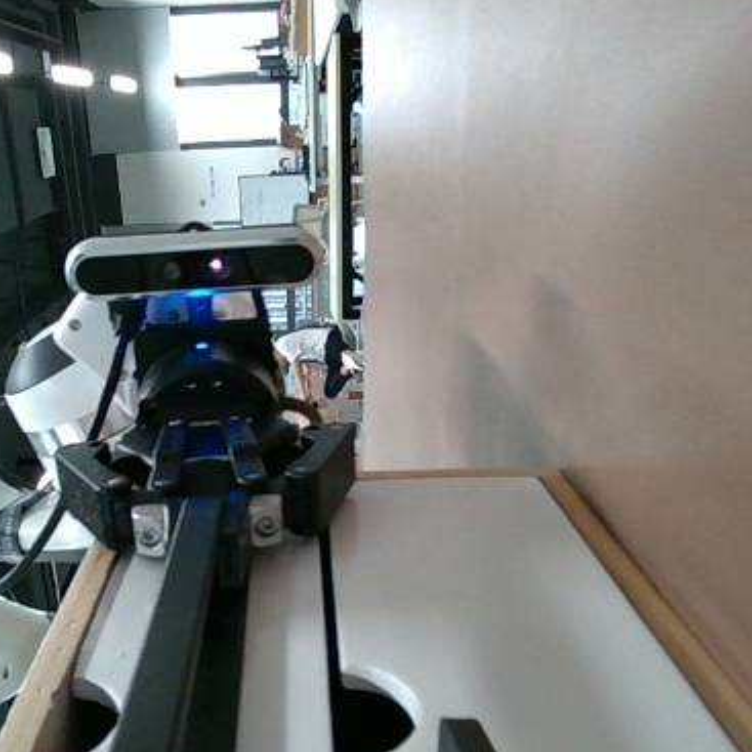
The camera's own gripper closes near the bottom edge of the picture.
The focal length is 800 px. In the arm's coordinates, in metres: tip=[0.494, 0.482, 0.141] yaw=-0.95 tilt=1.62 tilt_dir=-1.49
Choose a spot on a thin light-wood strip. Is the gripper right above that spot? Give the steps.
Thin light-wood strip: at (27, 744)
Where the gripper would land: (215, 734)
Offset right in the image: about 0.047 m (measured parallel to the ground, though from here the point appears left of the landing spot)
Offset up in the image: about -0.002 m
Image right, in the arm's axes = (cos(yaw), sin(yaw)) = (cos(-0.95), sin(-0.95)) = (0.582, -0.813)
Image up, in the arm's axes = (-sin(yaw), cos(yaw)) = (0.813, 0.582)
Move = offset right * image right + offset up * image up = 0.047 * (0.582, -0.813) + (-0.002) * (0.813, 0.582) = (0.026, -0.039) m
Target = tip + move = (0.494, 0.482) + (0.026, -0.039) = (0.520, 0.443) m
Distance to move = sqrt(0.026^2 + (-0.039)^2) = 0.047 m
Lined up (within 0.02 m)? 0.047 >= 0.02, so no
